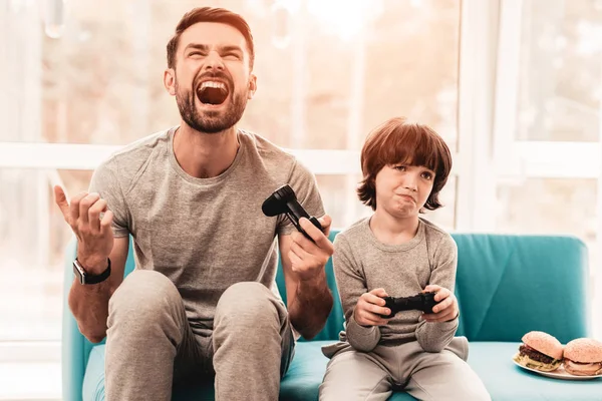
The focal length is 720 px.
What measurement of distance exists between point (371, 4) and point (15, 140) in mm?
1421

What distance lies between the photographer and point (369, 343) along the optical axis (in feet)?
5.68

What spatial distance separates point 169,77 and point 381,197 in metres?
0.62

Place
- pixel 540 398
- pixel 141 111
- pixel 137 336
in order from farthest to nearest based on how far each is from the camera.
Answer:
1. pixel 141 111
2. pixel 540 398
3. pixel 137 336

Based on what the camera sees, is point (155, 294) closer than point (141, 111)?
Yes

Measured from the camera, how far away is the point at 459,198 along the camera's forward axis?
9.51 ft

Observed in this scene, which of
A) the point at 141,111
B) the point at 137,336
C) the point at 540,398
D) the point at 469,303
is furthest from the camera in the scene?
the point at 141,111

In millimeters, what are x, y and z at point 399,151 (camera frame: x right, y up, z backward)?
(245, 120, -1785)

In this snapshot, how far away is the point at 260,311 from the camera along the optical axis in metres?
1.48

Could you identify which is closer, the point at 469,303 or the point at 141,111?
the point at 469,303

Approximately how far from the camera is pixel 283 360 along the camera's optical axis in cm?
172

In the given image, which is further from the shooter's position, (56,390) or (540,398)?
(56,390)

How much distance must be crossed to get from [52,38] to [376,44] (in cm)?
121

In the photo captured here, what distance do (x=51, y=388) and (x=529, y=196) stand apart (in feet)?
6.46

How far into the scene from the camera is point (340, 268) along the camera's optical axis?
72.6 inches

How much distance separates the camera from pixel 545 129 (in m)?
2.87

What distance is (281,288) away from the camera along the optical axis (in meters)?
2.17

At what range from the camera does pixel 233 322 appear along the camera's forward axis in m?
1.46

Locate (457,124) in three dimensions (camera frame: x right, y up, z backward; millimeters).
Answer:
(634, 308, -2930)

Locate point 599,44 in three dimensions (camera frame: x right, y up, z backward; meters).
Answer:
(1.18, 0.62, -2.85)

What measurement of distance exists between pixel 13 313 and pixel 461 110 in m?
1.92

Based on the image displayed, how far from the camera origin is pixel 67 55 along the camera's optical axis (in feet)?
8.69

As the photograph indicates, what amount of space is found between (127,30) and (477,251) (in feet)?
4.85
